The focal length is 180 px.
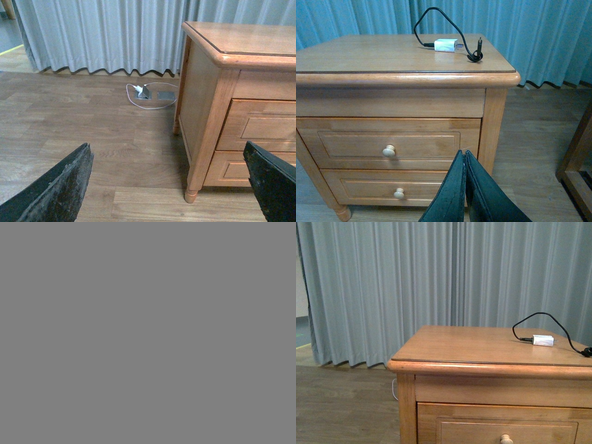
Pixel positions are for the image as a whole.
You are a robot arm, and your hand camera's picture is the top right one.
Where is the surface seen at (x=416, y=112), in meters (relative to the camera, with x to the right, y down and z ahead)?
(-0.050, -0.001, 0.330)

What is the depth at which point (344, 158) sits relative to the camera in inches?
15.84

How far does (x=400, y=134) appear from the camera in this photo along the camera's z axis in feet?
1.183

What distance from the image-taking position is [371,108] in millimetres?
327

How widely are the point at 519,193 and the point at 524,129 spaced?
0.380m

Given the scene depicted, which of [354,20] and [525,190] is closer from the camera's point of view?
[525,190]

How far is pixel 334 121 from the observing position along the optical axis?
13.61 inches

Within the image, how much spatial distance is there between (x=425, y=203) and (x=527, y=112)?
82.5 cm

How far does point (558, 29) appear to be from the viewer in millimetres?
1101

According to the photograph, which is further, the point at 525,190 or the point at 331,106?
the point at 525,190

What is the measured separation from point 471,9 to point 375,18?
56.8 cm

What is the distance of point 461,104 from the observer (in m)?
0.320

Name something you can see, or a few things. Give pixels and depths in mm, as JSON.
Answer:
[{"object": "honey-brown drawer", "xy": [393, 142], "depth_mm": 373}, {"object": "round knob", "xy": [388, 151], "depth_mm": 362}]

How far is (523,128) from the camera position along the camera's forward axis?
0.944 metres

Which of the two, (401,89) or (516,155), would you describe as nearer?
(401,89)

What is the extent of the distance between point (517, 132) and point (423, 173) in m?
0.653

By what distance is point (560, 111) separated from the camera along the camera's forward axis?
1085mm

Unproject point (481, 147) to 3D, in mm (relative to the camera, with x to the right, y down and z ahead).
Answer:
(75, 69, 372)
